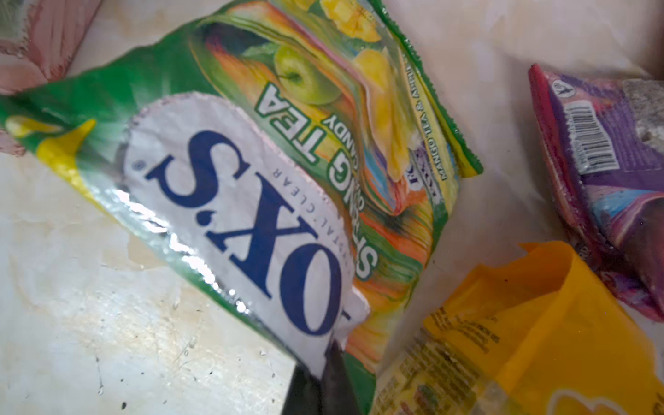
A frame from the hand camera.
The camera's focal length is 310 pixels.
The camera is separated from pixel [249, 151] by 7.9 centimetres.
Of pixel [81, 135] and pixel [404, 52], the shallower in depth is pixel [81, 135].
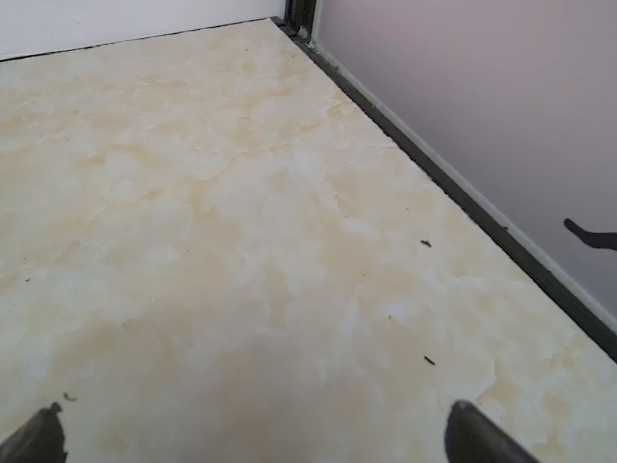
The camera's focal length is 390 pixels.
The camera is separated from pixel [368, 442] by 19.0 centimetres.
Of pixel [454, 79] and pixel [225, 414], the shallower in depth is pixel [225, 414].
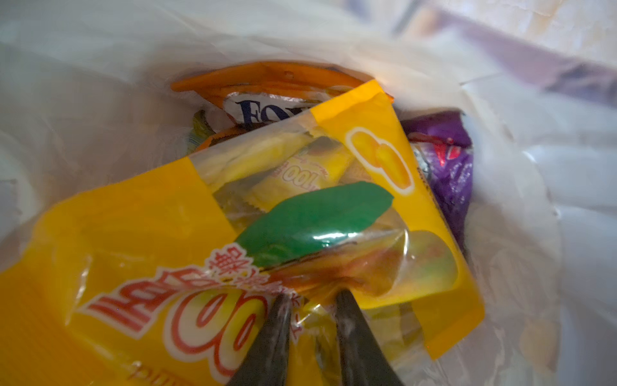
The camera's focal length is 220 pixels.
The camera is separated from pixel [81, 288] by 7.2 centimetres.
